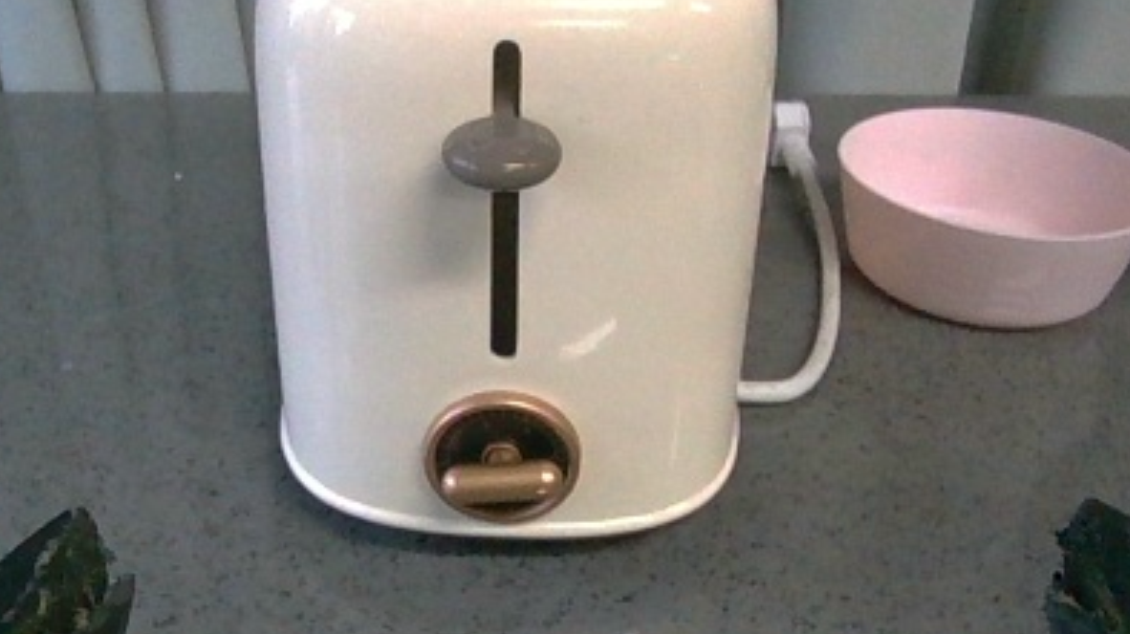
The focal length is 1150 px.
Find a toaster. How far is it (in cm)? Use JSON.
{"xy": [514, 107], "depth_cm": 24.6}
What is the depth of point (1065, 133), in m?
0.463
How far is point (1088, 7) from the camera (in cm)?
61.3
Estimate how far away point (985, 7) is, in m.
0.637
